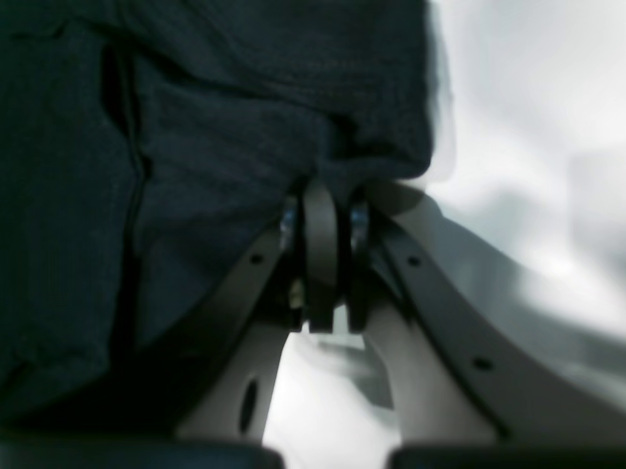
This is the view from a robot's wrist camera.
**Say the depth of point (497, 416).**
about 2 in

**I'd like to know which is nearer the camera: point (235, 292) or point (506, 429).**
point (506, 429)

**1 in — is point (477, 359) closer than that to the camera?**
no

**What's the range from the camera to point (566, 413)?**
about 2 in

